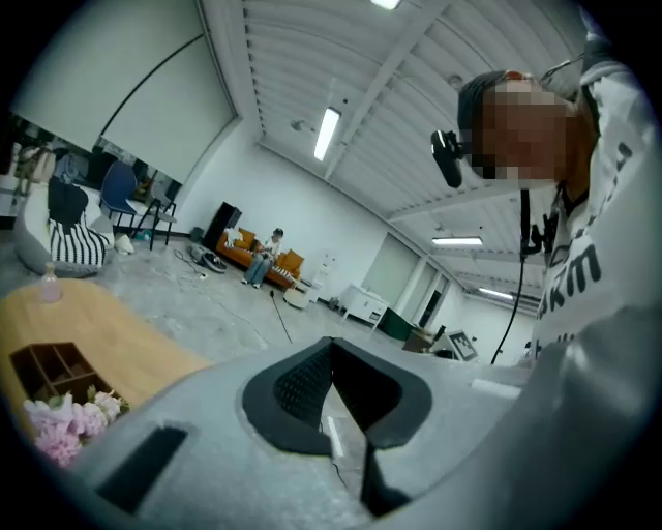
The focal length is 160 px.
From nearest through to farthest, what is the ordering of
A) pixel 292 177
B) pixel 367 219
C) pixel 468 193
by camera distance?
1. pixel 468 193
2. pixel 292 177
3. pixel 367 219

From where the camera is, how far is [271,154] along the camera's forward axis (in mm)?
3320

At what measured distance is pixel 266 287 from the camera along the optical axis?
9.189 feet

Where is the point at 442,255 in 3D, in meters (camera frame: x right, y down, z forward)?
(3.231, -0.112, 4.032)

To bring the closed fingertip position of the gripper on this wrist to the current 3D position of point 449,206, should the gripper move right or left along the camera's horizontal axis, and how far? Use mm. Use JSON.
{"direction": "right", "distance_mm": 1934}

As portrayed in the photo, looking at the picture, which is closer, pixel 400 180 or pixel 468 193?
pixel 468 193

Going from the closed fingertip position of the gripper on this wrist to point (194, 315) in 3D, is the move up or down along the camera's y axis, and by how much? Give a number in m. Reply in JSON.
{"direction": "down", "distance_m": 0.437}

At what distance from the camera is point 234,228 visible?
324.9cm

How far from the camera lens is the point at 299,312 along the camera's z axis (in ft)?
8.305

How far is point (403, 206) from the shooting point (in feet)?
10.858

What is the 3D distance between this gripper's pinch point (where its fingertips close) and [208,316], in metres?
1.621

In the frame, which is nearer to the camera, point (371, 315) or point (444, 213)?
point (444, 213)

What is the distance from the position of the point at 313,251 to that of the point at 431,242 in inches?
134.00

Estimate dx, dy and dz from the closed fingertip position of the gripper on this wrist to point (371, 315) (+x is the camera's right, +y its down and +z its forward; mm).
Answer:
(1001, 1396, 3690)

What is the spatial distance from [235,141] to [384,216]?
392.6 cm

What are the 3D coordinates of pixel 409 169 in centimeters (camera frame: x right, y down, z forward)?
(126.7, -149.0, 221.7)

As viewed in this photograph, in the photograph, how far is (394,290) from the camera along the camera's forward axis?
4.507 m

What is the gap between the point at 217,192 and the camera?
9.427ft

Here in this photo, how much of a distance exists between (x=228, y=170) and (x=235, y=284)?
257.5 cm

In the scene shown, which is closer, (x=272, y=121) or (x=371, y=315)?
(x=272, y=121)

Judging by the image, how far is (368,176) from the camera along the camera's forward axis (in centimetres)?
297.8

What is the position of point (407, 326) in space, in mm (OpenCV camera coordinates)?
(2034, 1853, 3817)

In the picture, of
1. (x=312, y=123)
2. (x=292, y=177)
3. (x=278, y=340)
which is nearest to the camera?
(x=278, y=340)

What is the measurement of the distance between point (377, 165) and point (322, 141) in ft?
3.541

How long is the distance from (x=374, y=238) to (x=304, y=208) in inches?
80.04

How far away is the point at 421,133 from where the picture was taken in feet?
4.892

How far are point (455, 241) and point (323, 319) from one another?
311.1 cm
